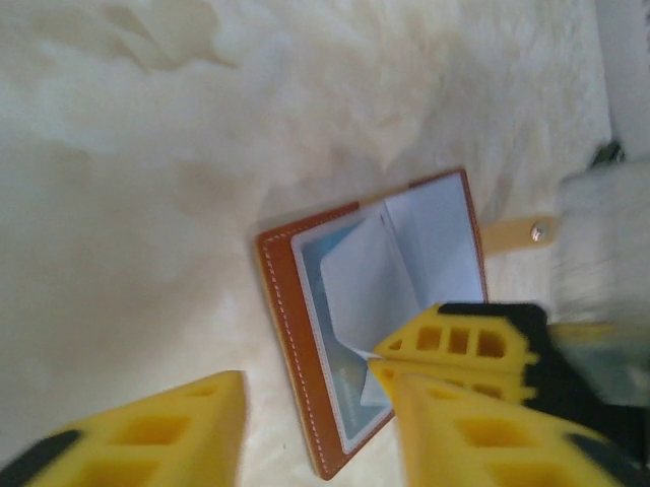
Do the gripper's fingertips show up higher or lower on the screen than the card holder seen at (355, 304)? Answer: In the shot, the gripper's fingertips appear lower than the card holder seen at (355, 304).
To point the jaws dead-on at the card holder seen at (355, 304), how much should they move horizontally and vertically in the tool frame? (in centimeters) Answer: Shift 1.5 centimeters to the right and 2.7 centimeters down.
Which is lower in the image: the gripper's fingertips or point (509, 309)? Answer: The gripper's fingertips are lower in the image.
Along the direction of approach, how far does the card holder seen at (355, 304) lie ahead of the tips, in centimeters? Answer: 7.6 centimeters from the fingertips.
